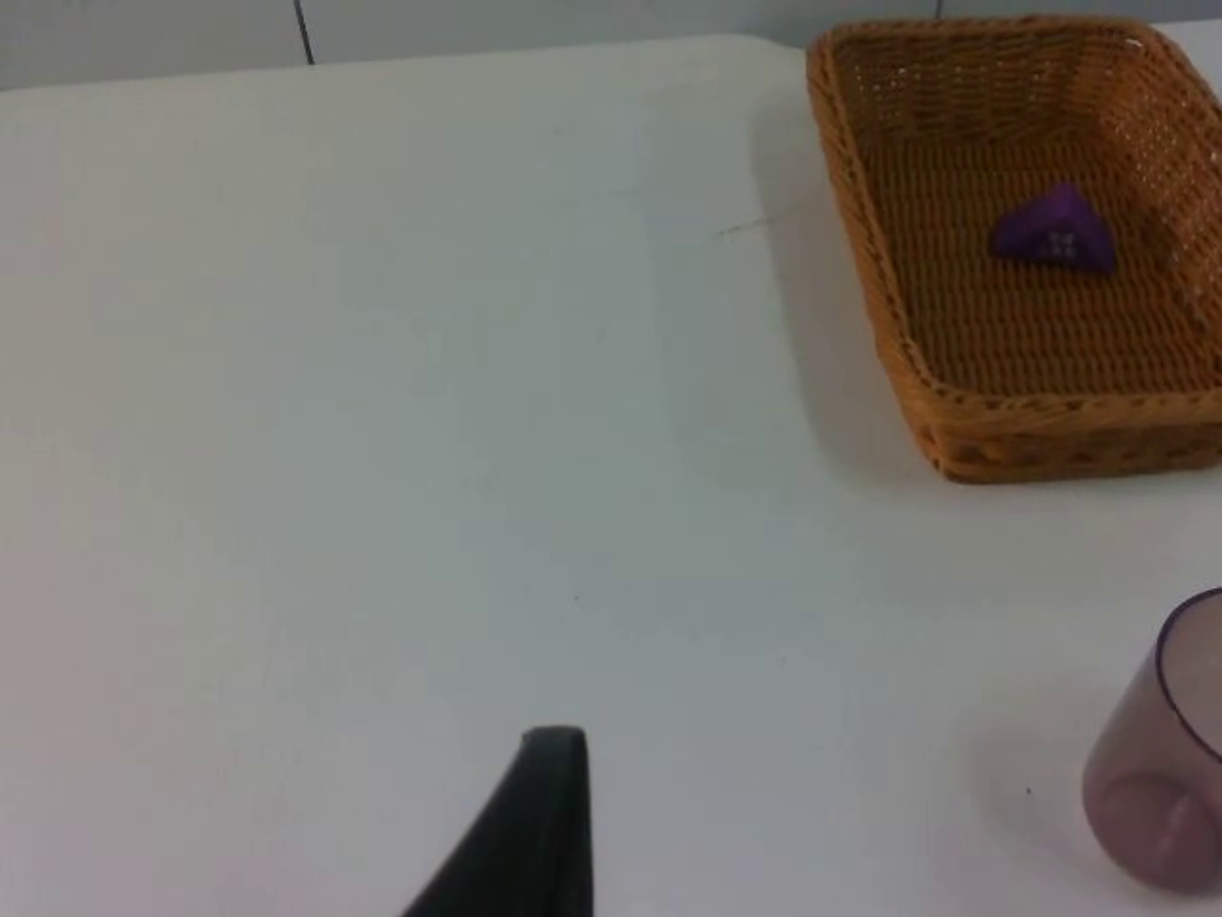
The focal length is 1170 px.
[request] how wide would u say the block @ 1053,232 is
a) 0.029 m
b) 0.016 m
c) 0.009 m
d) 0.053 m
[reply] d
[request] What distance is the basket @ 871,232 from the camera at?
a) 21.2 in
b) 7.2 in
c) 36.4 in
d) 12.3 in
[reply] a
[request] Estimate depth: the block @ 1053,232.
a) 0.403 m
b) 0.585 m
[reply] b
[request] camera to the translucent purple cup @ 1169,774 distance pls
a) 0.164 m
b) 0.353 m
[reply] b
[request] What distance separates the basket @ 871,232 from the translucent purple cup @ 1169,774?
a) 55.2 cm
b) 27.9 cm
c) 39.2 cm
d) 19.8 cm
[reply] b
